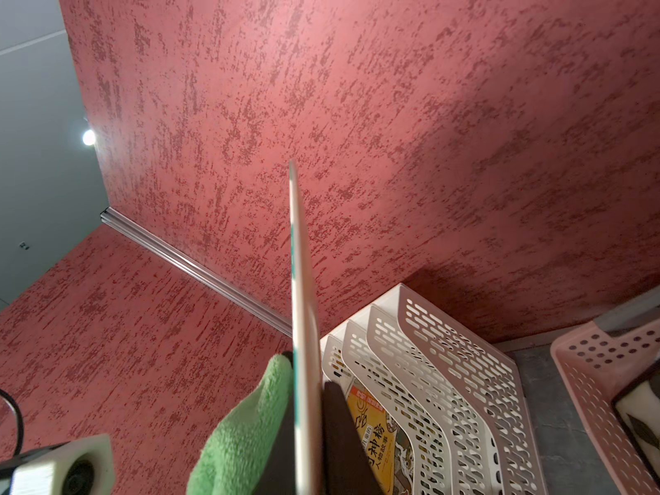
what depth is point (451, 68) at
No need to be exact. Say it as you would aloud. Thirty centimetres.
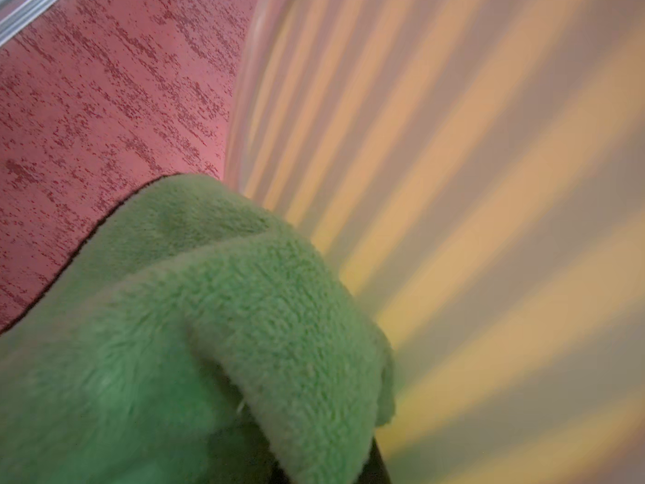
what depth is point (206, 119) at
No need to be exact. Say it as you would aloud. Fifty-five centimetres.
